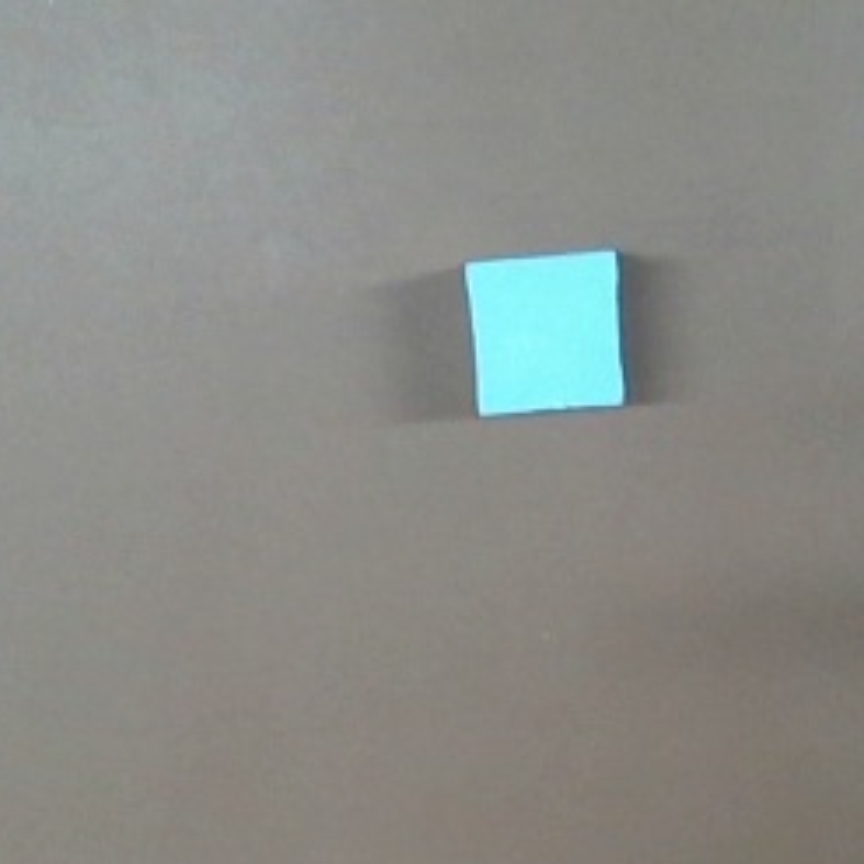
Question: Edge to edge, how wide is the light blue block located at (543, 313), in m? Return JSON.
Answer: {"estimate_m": 0.058}

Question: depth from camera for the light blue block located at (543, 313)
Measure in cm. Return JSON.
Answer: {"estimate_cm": 54.6}

